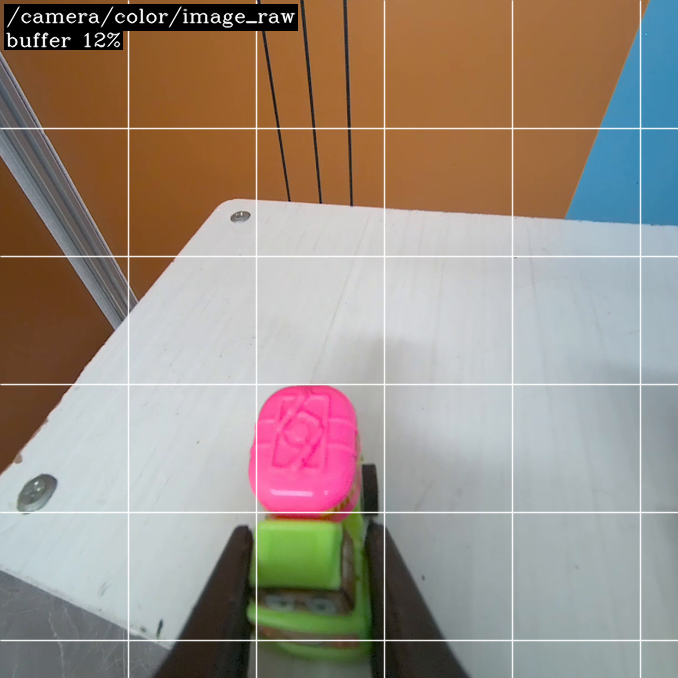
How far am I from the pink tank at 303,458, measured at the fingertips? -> Roughly 1.1 inches.
